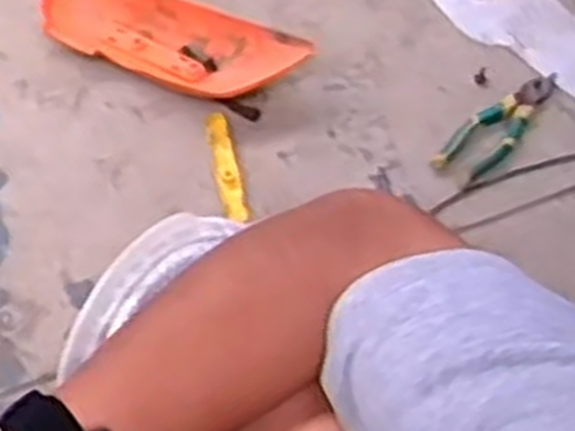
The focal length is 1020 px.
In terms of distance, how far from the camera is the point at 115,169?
108.3cm

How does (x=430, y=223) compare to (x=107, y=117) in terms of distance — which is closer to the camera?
(x=430, y=223)

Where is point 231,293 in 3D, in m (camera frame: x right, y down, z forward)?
(-0.023, 0.032, 0.424)

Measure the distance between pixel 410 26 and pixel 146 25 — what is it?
12.51 inches

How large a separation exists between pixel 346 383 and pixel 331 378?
1.1 cm

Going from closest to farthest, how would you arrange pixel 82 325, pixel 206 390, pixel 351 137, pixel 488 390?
pixel 488 390 < pixel 206 390 < pixel 82 325 < pixel 351 137

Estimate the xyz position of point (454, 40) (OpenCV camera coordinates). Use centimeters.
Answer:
(20.0, -21.1, 122.0)

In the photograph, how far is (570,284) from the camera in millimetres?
1048

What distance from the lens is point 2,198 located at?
3.491 feet

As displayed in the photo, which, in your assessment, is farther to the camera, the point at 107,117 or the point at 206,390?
the point at 107,117

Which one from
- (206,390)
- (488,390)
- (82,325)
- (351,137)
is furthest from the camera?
(351,137)

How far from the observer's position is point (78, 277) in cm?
101.7

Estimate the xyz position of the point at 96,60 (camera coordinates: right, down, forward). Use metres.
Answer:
(-0.221, -0.179, 1.176)

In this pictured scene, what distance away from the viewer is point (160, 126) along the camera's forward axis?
1123 millimetres

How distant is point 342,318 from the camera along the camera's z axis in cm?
40.9

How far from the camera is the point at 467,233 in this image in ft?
3.44

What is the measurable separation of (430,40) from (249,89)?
0.24 meters

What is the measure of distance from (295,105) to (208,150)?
120mm

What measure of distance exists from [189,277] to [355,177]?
0.68 metres

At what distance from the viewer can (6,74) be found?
3.848ft

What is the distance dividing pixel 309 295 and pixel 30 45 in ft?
2.87

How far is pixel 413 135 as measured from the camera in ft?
3.71

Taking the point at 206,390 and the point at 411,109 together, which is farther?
the point at 411,109
